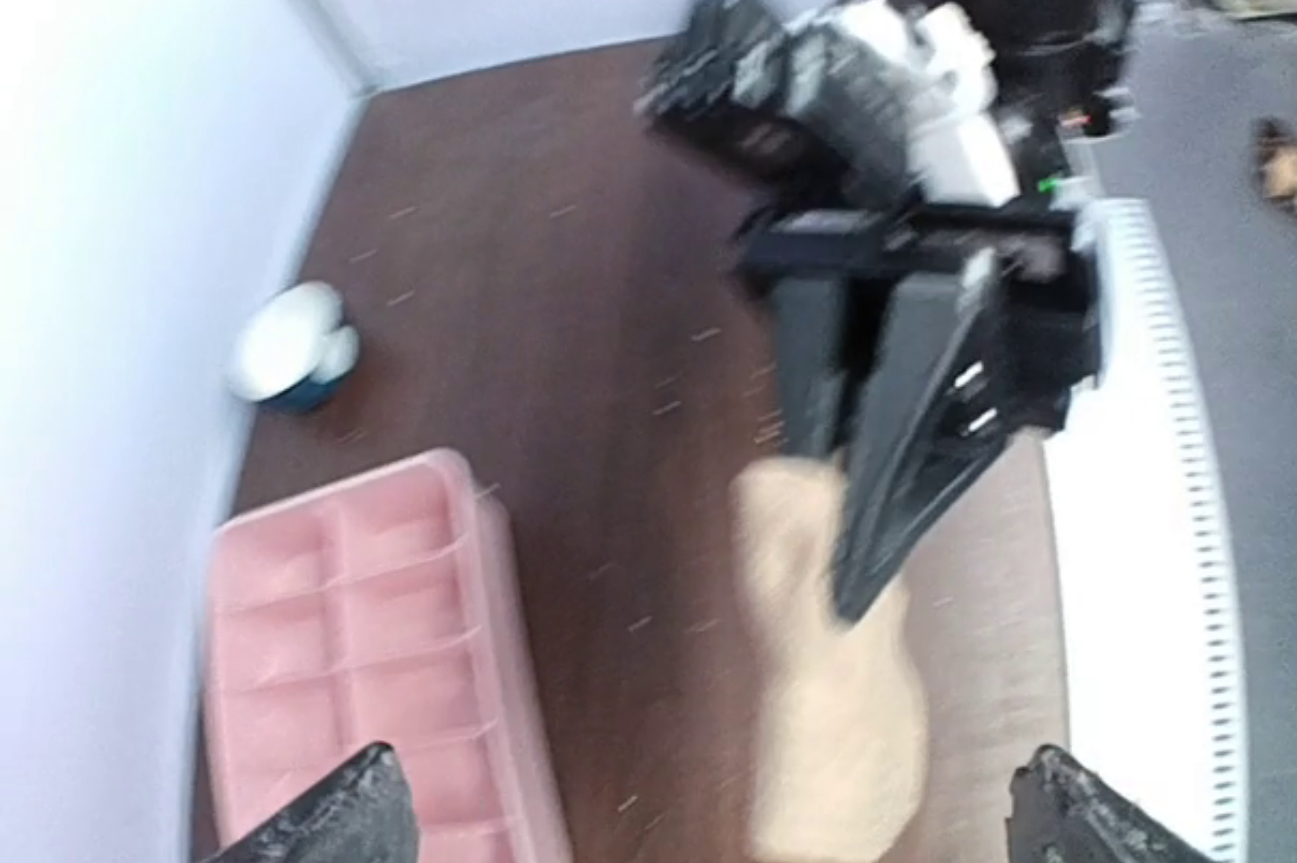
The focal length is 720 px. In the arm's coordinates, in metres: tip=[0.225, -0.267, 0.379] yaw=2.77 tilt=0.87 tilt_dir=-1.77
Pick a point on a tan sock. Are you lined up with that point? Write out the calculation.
Tan sock: at (842, 713)
Where the gripper would land if it went straight down: (769, 773)
Offset right in the picture: about 0.017 m
Offset up in the picture: about 0.013 m
Picture right, in the arm's axes = (cos(yaw), sin(yaw)) = (cos(2.77), sin(2.77)) = (-0.932, 0.363)
Picture up, in the arm's axes = (-sin(yaw), cos(yaw)) = (-0.363, -0.932)
Move = offset right * picture right + offset up * picture up = 0.017 * (-0.932, 0.363) + 0.013 * (-0.363, -0.932) = (-0.021, -0.006) m
Goal = tip + move = (0.225, -0.267) + (-0.021, -0.006) = (0.204, -0.273) m
Distance to move = sqrt((-0.021)^2 + (-0.006)^2) = 0.022 m
Lined up (within 0.02 m)? 0.022 >= 0.02, so no
